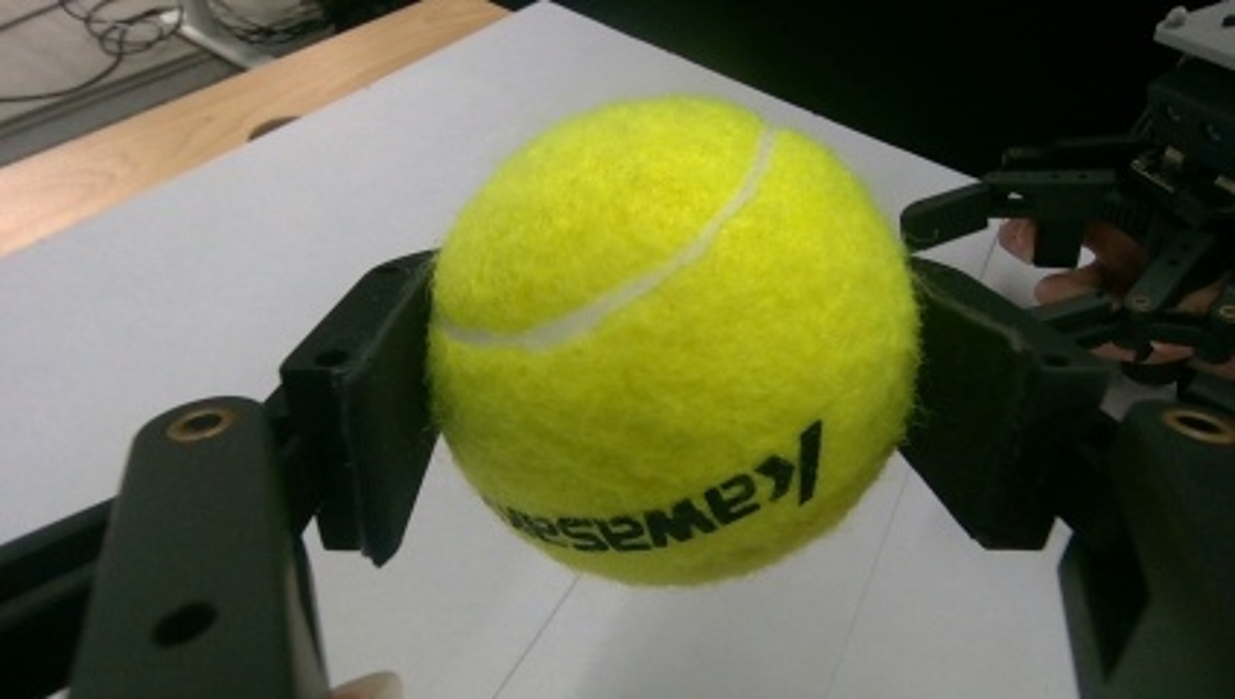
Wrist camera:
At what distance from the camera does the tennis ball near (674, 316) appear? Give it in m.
It's 0.073m away.

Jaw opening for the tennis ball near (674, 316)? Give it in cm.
6.8cm, roughly.

